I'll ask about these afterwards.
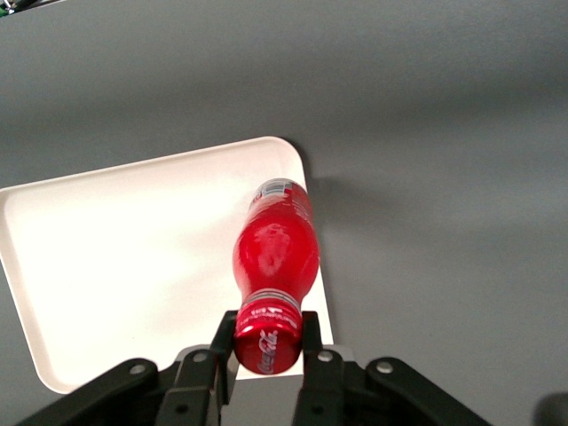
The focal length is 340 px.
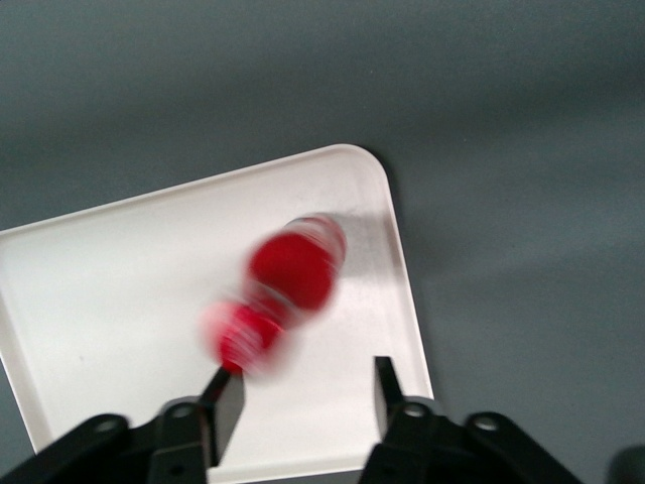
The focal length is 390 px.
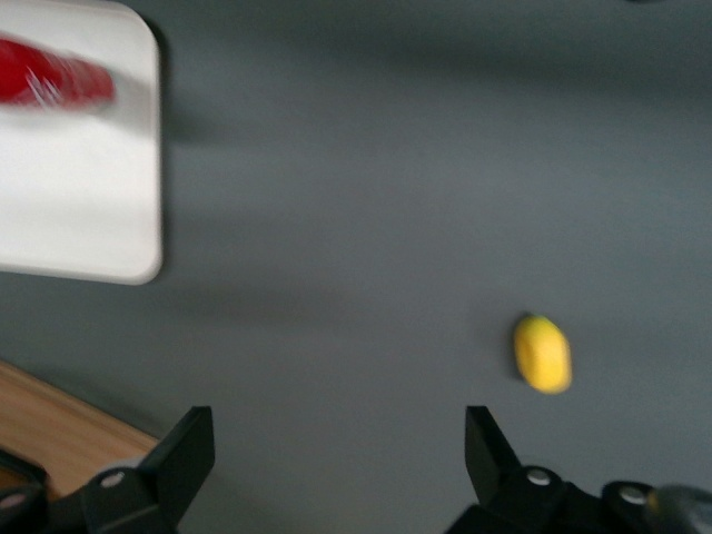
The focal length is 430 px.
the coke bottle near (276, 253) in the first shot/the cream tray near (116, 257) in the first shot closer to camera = the coke bottle
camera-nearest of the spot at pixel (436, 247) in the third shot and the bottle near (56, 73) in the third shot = the bottle near (56, 73) in the third shot
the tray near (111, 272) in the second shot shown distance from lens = 33 cm
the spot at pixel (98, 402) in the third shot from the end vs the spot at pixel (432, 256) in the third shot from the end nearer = the spot at pixel (98, 402) in the third shot from the end
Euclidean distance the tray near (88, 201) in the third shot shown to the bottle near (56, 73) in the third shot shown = 16 cm
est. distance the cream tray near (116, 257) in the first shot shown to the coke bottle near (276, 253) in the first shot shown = 30 cm
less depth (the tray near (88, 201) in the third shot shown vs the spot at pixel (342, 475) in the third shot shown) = the tray near (88, 201) in the third shot shown
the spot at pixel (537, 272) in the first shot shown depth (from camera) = 35 cm
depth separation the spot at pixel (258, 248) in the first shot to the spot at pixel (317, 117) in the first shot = 17 cm
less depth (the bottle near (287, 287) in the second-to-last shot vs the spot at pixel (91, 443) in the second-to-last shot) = the spot at pixel (91, 443) in the second-to-last shot
